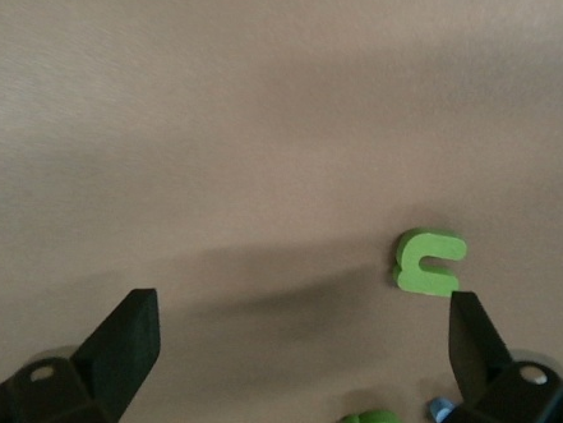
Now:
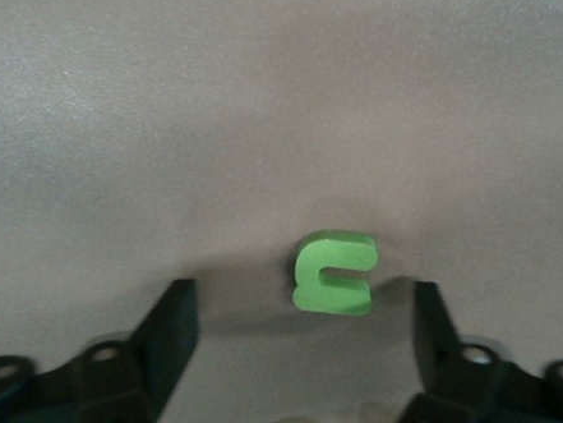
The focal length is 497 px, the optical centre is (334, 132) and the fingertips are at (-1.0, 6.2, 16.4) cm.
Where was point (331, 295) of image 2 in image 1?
[429, 280]
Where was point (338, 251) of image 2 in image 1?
[437, 243]
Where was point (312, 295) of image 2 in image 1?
[414, 279]
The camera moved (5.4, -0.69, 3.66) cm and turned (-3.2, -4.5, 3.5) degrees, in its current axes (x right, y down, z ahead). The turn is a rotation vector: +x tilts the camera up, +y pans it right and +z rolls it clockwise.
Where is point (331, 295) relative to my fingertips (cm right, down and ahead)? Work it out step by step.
Same point in image 1: (429, 280)
Lens distortion: small
Without the rotation = (429, 280) rotated by (3.2, 4.5, -3.5) degrees = (477, 245)
Shift in x = 477 - 331 = 146 px
Pixels from centre = 477 - 334 = 143 px
Depth = (focal length × move right - pixels from centre × move ahead) / shift = (497 × 5.4 - 143 × 3.66) / 146 = (2683.8 - 523.38) / 146 = 2160.42 / 146 = 14.8 cm
Right of the camera = (x - centre x) × depth / focal length = (331 - 334) × 14.8 / 497 = -0.1 cm
Down from the camera = (y - centre y) × depth / focal length = (295 - 132) × 14.8 / 497 = 4.9 cm
Offset = (right, down, depth) - fingertips = (-0.1, 4.9, 14.8) - (-1.0, 6.2, 16.4) = (0.9, -1.3, -1.6) cm
Is that point where the fingertips would close? maybe
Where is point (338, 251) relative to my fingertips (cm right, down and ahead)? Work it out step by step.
Same point in image 1: (437, 243)
Lens distortion: small
Without the rotation = (437, 243) rotated by (3.2, 4.5, -3.5) degrees = (483, 208)
Shift in x = 483 - 338 = 145 px
Pixels from centre = 483 - 334 = 149 px
Depth = (focal length × move right - pixels from centre × move ahead) / shift = (497 × 5.4 - 149 × 3.66) / 145 = (2683.8 - 545.34) / 145 = 2138.46 / 145 = 14.7 cm
Right of the camera = (x - centre x) × depth / focal length = (338 - 334) × 14.7 / 497 = 0.1 cm
Down from the camera = (y - centre y) × depth / focal length = (251 - 132) × 14.7 / 497 = 3.5 cm
Offset = (right, down, depth) - fingertips = (0.1, 3.5, 14.7) - (-1.0, 6.2, 16.4) = (1.1, -2.7, -1.7) cm
Is that point where the fingertips would close? no
